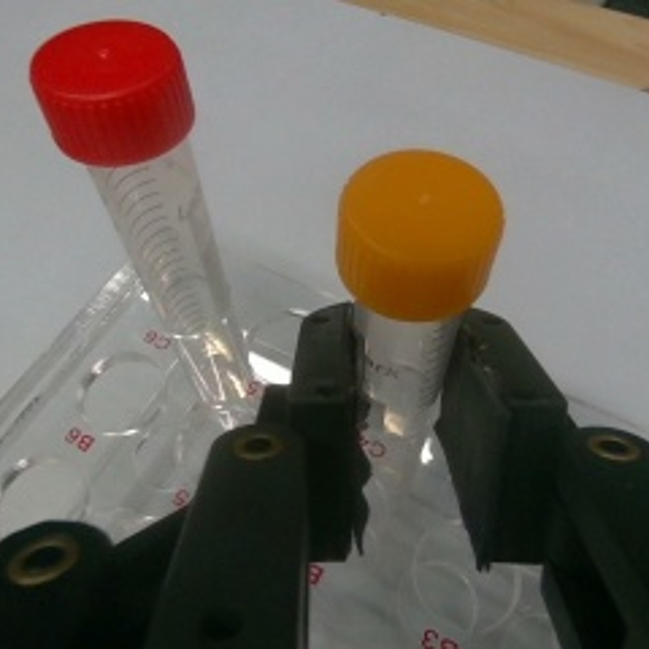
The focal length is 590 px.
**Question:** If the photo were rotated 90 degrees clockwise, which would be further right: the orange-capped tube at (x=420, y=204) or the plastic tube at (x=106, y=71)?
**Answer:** the plastic tube

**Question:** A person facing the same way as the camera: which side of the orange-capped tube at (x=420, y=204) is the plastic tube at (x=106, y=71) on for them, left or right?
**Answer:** left

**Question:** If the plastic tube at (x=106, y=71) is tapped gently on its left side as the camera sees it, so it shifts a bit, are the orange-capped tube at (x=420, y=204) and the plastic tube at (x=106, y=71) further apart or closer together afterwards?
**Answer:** closer together

